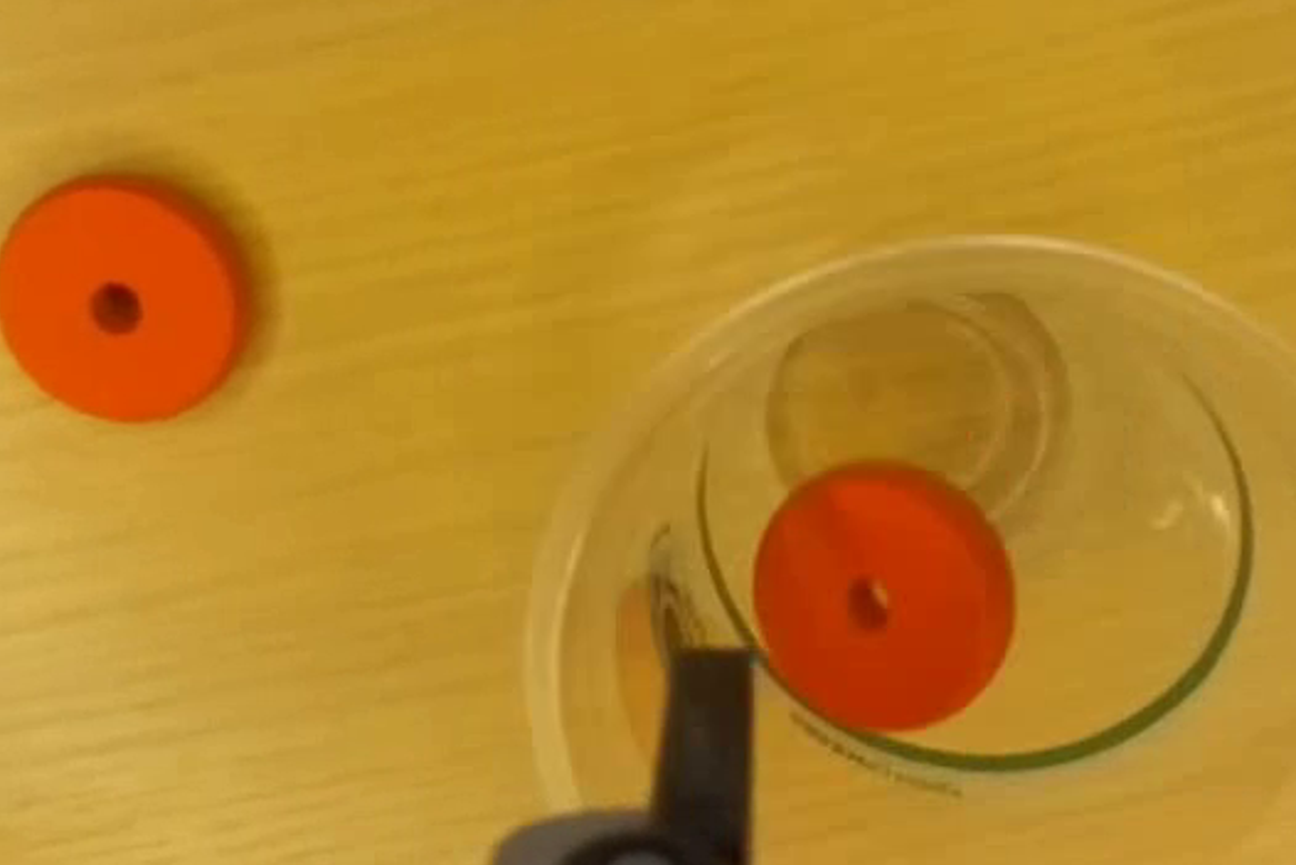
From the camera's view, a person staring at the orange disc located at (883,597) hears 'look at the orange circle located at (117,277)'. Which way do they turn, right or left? Left
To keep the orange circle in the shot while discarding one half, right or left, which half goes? Right
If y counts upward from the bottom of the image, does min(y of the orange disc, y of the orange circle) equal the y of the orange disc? Yes
